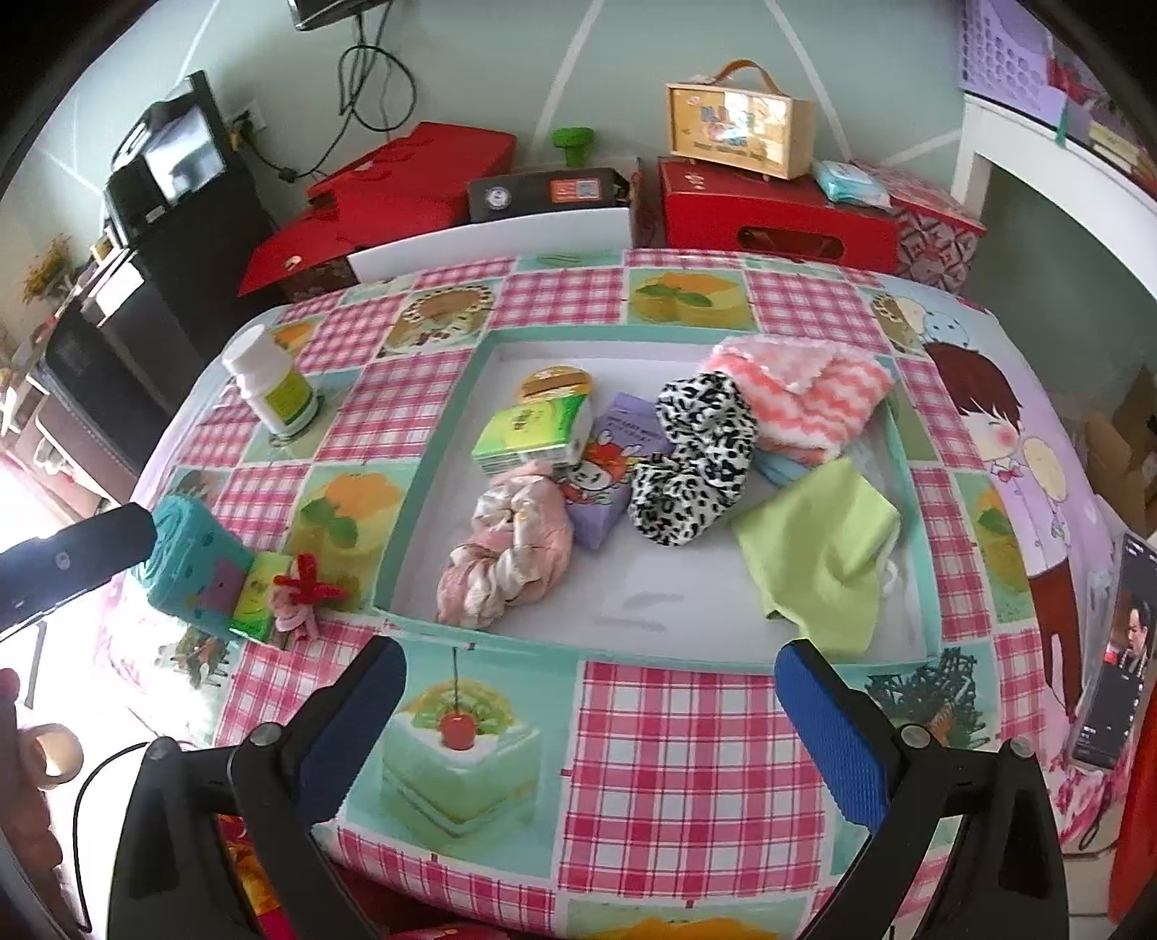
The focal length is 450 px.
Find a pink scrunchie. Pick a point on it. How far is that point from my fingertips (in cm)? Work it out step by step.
Where the fingertips would meet: pixel (590, 632), depth ≈ 12.9 cm
Pink scrunchie: pixel (507, 550), depth ≈ 22.0 cm
Forward = object depth - fingertip depth = 22.0 - 12.9 = 9.1 cm
Right of the fingertips ≈ -4.1 cm
Down from the fingertips ≈ -1.6 cm
Total distance = √(forward² + right² + down²) = √(9.1² + (-4.1)² + (-1.6)²) = 10.1 cm
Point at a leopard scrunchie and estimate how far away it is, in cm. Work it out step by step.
Location: (688, 463)
Edge pixels: (664, 545), (724, 373)
Size in the image = √((724 - 664)² + (545 - 373)²) = 182 px
Real size ≈ 9.7 cm
Distance = focal length × real size / size in the image = 450 × 9.7 / 182 = 24.0 cm
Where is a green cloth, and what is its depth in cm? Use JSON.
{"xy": [818, 557], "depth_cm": 20.8}
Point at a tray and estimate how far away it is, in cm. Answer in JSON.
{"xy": [463, 406], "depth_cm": 29.9}
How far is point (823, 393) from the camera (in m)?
0.228
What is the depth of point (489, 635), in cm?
19.7
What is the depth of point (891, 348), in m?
0.309
